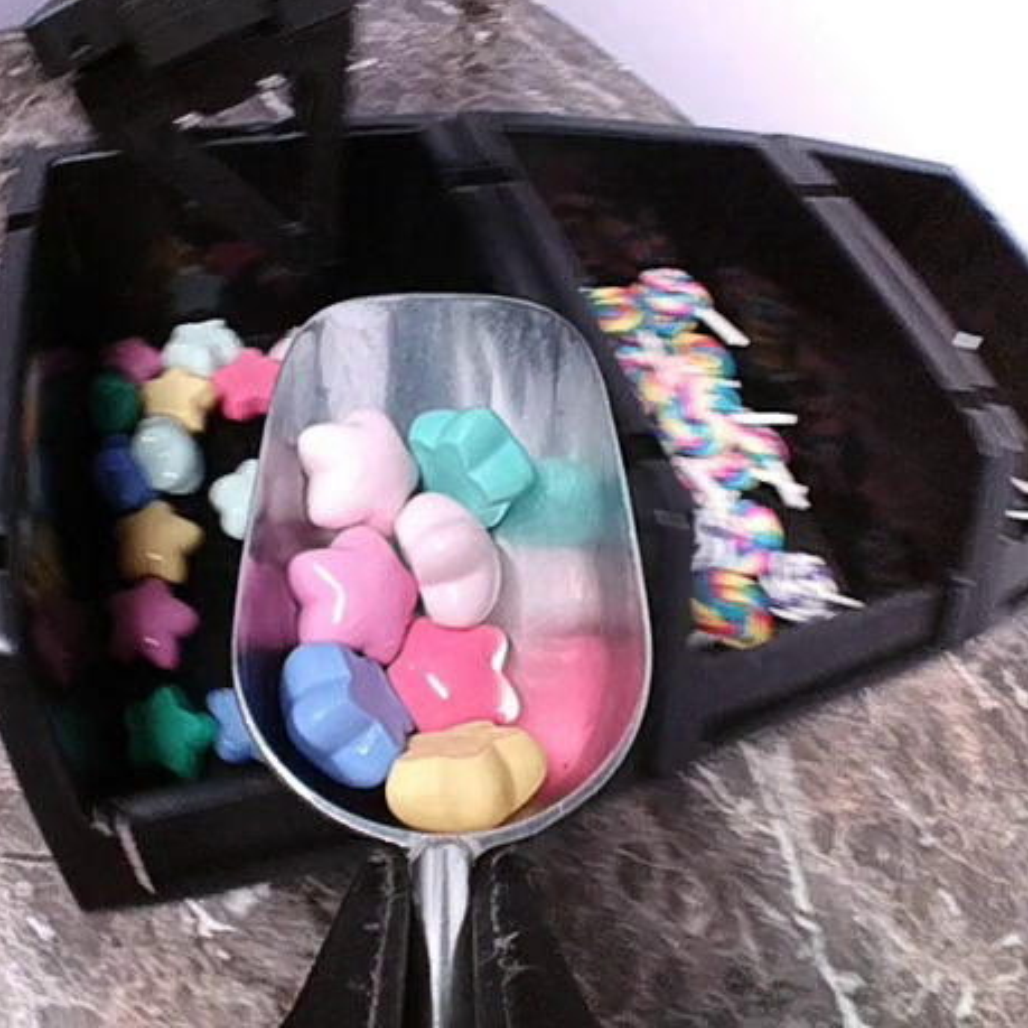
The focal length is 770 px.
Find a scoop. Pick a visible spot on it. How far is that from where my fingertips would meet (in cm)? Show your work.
Where the fingertips would meet: pixel (438, 880), depth: about 9.4 cm
Scoop: pixel (404, 357), depth: about 13.8 cm
Ahead = object depth - fingertip depth = 13.8 - 9.4 = 4.4 cm
Right of the fingertips: about -0.6 cm
Down from the fingertips: about -7.6 cm
Distance = sqrt(ahead^2 + right^2 + down^2) = sqrt(4.4^2 + (-0.6)^2 + (-7.6)^2) = 8.8 cm
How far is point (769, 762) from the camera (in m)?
0.253
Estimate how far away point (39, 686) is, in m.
0.113
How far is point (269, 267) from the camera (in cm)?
22.6
